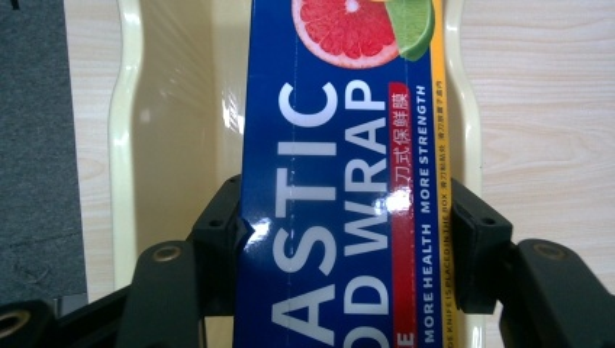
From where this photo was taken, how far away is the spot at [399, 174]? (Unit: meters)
I'd say 0.081 m.

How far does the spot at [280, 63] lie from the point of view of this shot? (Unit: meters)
Somewhere near 0.086 m.

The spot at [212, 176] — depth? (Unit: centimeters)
The spot at [212, 176] sits about 27.1 cm away.

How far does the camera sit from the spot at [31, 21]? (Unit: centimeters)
I'd estimate 88.0 cm.

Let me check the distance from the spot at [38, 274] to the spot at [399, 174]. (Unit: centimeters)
Around 121.2 cm, point to point.

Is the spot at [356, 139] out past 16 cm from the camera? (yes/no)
no

